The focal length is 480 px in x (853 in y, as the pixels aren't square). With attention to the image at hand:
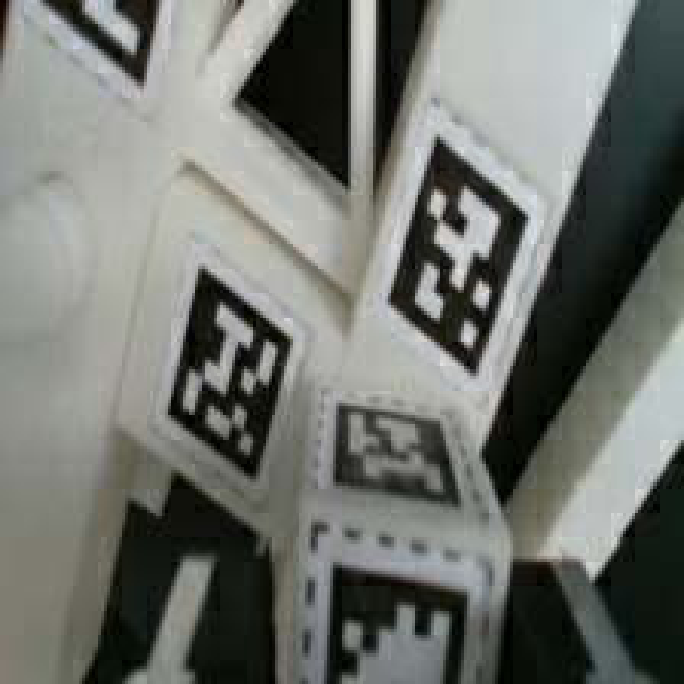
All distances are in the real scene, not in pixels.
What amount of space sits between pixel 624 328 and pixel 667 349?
20mm

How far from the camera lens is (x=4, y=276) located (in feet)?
0.253

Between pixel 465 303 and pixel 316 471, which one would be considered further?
pixel 465 303

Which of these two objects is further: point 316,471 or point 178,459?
point 178,459

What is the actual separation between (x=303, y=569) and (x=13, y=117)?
0.072 m

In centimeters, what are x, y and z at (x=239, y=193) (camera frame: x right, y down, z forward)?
(-2.2, -1.6, 9.8)

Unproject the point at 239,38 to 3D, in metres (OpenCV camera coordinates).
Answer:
(-0.021, -0.033, 0.094)

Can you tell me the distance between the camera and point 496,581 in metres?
0.064

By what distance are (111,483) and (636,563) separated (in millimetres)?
207

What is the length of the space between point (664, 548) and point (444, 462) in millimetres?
184

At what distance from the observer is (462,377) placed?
9.4 cm

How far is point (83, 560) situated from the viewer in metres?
0.104

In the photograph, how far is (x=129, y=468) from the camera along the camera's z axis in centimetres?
12.3

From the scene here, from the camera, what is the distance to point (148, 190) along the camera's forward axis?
3.54 inches

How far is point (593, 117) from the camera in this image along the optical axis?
8.5 cm

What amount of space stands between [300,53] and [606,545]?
0.503 ft

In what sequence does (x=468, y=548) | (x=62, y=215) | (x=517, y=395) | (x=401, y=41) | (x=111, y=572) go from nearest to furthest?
(x=468, y=548)
(x=62, y=215)
(x=111, y=572)
(x=401, y=41)
(x=517, y=395)

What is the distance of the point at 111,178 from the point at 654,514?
0.217 m

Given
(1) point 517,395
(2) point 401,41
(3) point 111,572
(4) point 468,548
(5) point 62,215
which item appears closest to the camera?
(4) point 468,548

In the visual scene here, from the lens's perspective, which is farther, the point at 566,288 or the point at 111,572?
the point at 566,288

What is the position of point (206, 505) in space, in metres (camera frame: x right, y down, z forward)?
(-0.062, 0.042, 0.214)

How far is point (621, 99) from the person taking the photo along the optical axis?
0.588ft

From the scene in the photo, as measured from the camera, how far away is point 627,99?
17.9 cm
